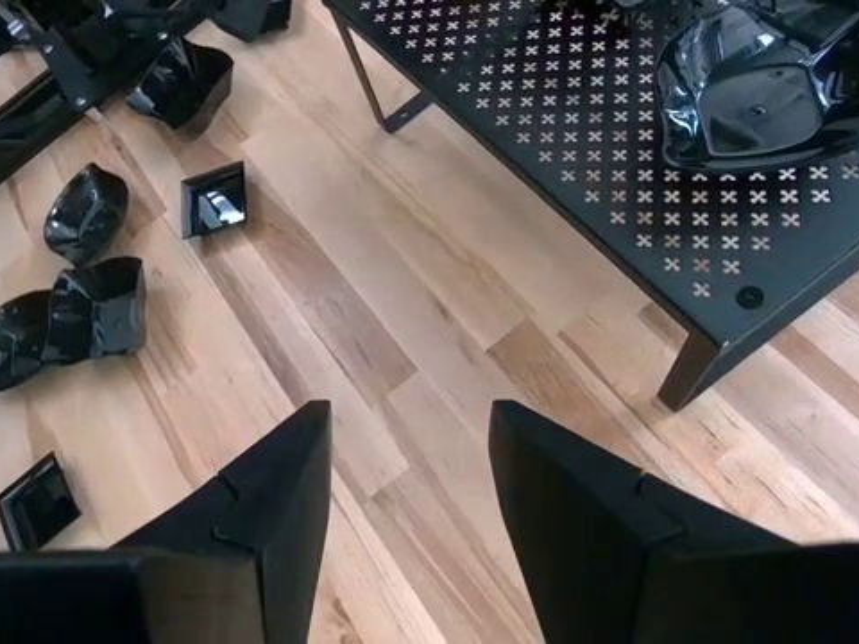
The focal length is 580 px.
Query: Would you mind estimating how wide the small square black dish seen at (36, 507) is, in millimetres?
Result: Approximately 60 mm.
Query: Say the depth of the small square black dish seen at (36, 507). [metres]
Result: Approximately 0.449 m.
